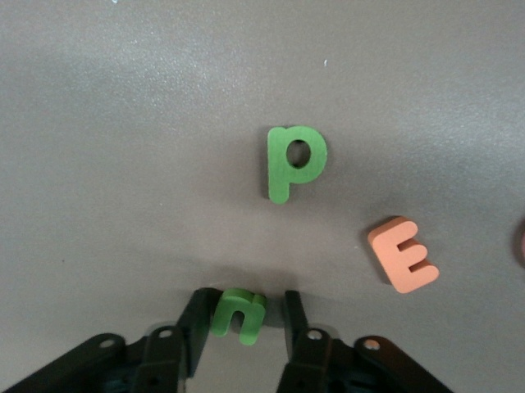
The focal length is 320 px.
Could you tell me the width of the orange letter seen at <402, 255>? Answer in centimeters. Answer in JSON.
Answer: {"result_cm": 1.9}
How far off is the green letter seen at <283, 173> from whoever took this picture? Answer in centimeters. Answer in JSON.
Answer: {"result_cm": 13.4}
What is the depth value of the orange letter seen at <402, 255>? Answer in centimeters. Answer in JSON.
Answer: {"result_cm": 13.9}
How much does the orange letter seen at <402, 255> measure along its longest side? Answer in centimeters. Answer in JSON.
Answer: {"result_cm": 3.3}
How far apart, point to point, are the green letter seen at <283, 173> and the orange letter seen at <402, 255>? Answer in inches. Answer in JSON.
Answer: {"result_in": 2.5}
